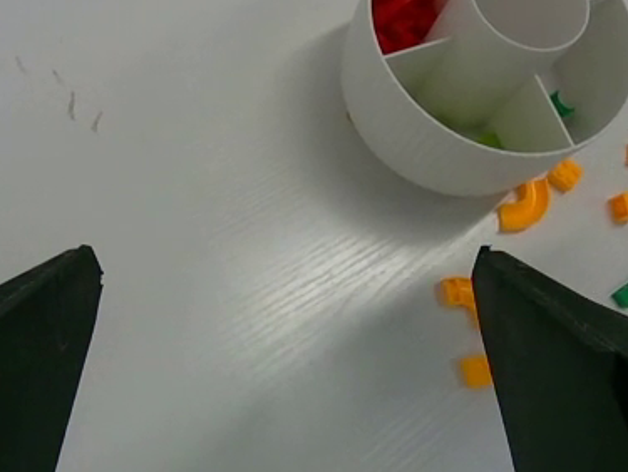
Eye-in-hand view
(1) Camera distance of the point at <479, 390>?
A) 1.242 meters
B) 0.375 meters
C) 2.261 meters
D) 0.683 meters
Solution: B) 0.375 meters
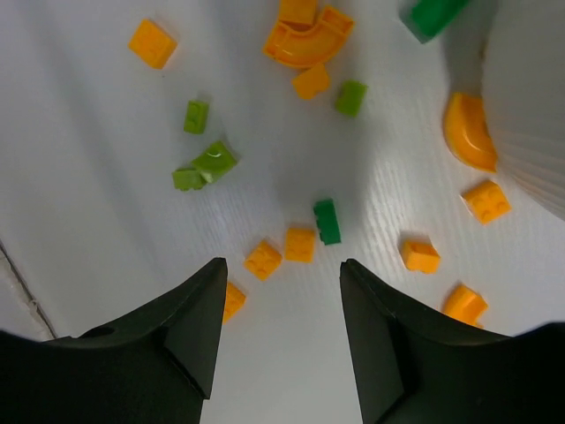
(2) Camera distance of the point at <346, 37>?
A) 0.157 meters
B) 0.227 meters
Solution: A) 0.157 meters
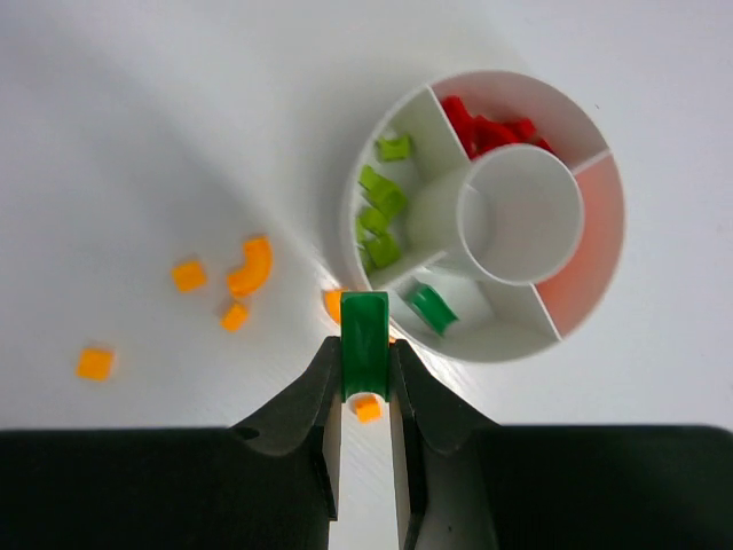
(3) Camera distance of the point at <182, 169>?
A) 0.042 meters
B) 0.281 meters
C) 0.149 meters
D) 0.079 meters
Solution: B) 0.281 meters
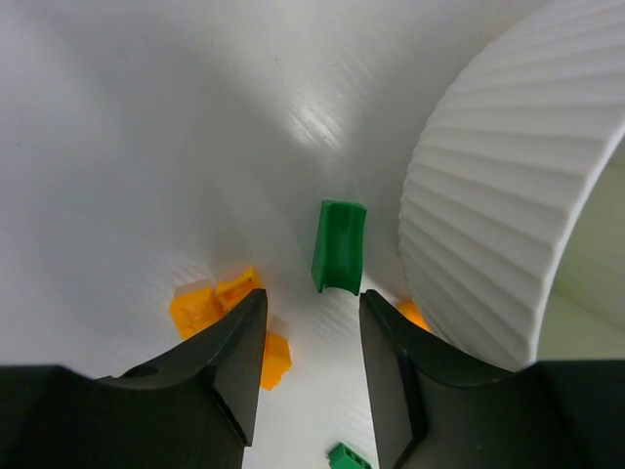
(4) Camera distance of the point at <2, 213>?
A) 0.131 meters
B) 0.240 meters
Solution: A) 0.131 meters
